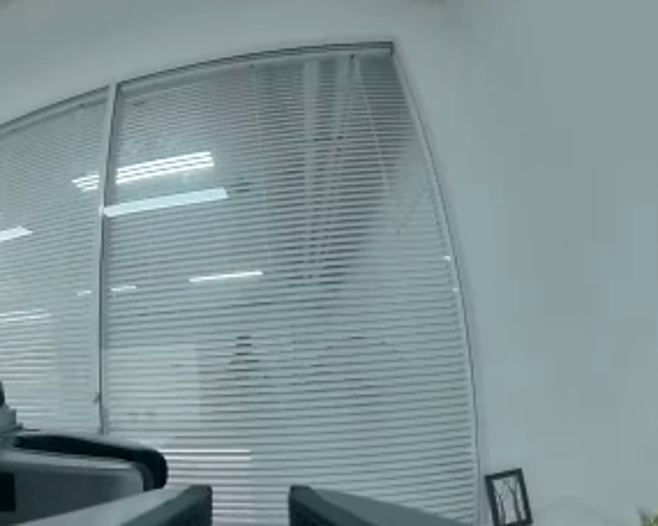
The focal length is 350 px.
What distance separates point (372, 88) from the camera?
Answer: 1239 millimeters.
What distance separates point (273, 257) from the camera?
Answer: 1019 millimeters.
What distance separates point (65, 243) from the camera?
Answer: 982 millimeters.
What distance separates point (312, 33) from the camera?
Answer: 1295 millimeters.
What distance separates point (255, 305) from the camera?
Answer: 973 millimeters.
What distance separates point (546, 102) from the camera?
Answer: 1233 millimeters.
